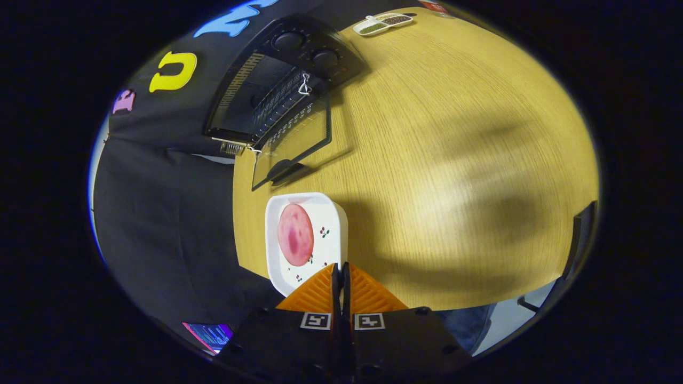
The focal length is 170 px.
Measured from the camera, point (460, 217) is 15.0 cm away.
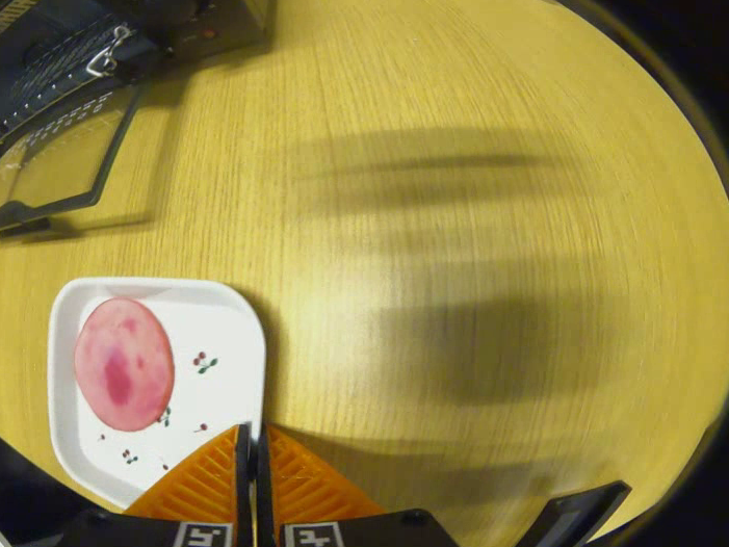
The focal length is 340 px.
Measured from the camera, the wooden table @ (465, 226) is 16.7 cm away.
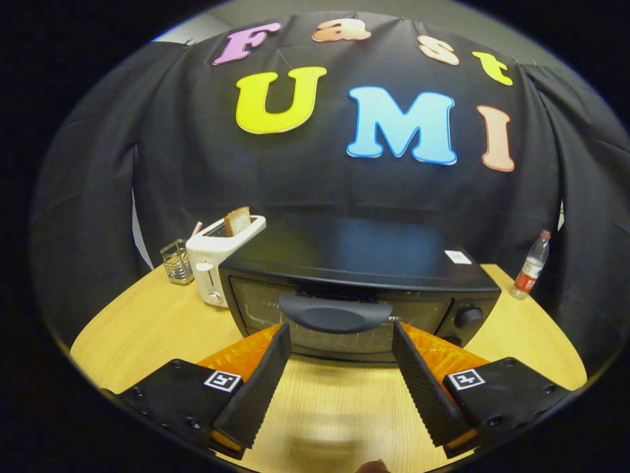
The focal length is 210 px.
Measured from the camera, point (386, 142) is 59.1 cm away.
